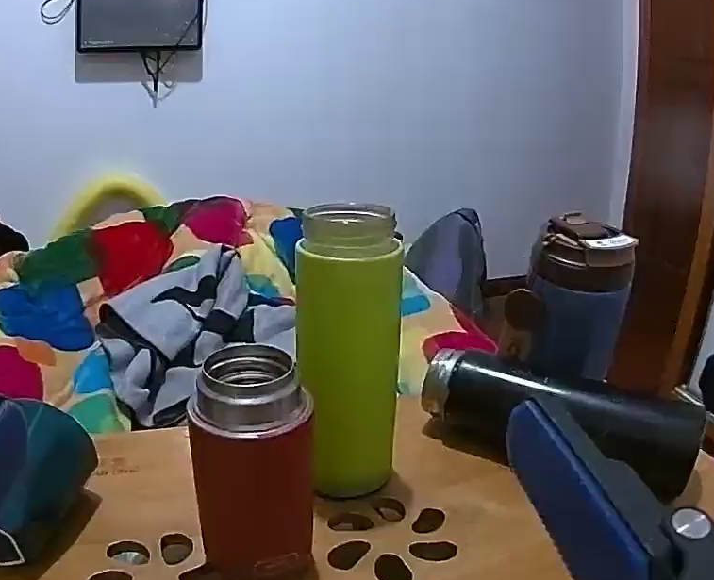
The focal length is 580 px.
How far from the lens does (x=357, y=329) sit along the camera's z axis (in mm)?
328

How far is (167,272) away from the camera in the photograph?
0.883 metres

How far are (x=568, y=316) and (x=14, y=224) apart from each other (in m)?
1.874

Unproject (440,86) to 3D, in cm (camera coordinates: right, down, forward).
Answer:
(33.8, -77.0, 211.8)

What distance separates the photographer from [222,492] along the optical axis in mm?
259

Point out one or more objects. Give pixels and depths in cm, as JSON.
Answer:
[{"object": "brown lid", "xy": [585, 252], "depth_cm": 38.8}, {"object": "black cup", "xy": [634, 423], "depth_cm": 35.1}, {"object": "taller green cup", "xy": [351, 345], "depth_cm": 33.1}, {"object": "red cup", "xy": [253, 463], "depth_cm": 25.1}, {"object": "colourful quilt", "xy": [80, 305], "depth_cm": 83.4}]

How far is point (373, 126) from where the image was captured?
2079 millimetres

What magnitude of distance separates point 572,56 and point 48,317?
2.343 m

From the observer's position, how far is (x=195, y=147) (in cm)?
187.6

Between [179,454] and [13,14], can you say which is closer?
[179,454]

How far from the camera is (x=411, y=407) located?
18.74 inches

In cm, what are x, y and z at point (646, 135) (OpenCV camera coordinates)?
(137.6, -67.6, 240.5)

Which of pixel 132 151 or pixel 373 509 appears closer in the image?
pixel 373 509

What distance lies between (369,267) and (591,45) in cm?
252.0

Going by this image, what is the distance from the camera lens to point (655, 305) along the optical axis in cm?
245.8

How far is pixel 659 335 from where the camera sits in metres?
2.373

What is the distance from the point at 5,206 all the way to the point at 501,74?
6.405 ft

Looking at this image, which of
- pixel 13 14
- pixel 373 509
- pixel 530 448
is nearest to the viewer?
pixel 530 448
